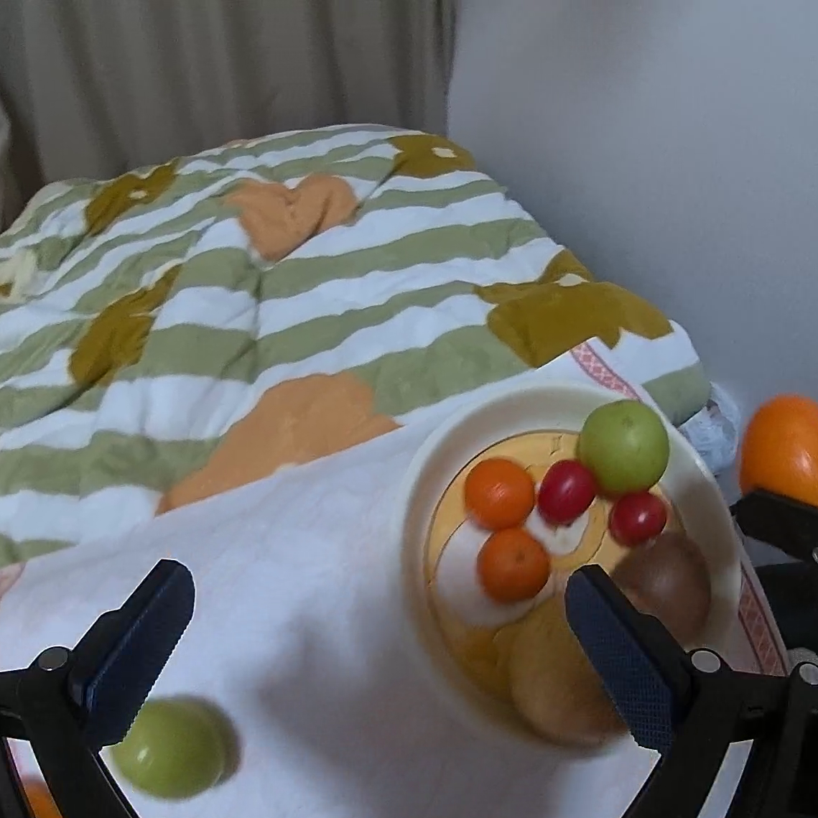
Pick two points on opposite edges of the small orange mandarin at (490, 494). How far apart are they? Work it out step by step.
Physical size ≈ 3.5 cm
Endpoints: (464, 496), (534, 492)
Size in the image = √((534 - 464)² + (496 - 492)²) = 70 px
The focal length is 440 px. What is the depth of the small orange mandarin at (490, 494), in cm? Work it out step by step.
Distance = focal length · physical size / size in the image = 440 · 3.5 / 70 = 22.0 cm
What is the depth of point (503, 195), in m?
0.687
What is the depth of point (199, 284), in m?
0.518
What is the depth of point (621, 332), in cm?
41.9
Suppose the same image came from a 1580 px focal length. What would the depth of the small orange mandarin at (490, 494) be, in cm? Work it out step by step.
Distance = focal length · physical size / size in the image = 1580 · 3.5 / 70 = 79.0 cm
